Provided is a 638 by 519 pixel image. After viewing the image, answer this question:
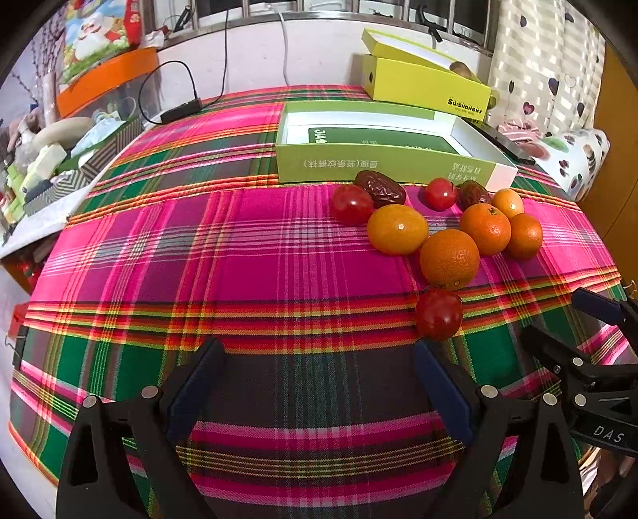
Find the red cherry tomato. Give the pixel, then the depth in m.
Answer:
[438, 313], 0.105 m

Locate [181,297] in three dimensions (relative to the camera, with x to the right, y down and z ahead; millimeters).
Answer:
(-85, 16, 134)

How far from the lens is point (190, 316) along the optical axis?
12.7 cm

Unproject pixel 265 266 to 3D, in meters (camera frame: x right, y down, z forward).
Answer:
(-0.032, -0.003, 0.147)

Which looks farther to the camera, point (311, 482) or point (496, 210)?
point (496, 210)

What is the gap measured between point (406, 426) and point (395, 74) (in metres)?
0.53

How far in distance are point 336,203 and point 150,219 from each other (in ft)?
0.53

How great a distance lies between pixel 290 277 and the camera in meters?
0.14

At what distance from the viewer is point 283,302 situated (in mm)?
133

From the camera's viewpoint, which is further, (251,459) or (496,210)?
(496,210)

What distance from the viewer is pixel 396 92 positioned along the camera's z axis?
378mm

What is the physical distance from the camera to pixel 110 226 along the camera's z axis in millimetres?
178

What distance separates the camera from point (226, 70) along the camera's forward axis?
464mm

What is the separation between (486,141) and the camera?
0.22 m

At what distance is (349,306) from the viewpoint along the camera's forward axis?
0.13m

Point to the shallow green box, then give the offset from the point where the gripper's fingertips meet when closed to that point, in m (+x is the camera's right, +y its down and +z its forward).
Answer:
(382, 163), offset (0.053, -0.123, 0.054)

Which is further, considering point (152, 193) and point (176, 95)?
point (176, 95)

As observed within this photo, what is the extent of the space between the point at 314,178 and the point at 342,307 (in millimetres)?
117

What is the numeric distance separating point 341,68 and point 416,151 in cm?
54.6
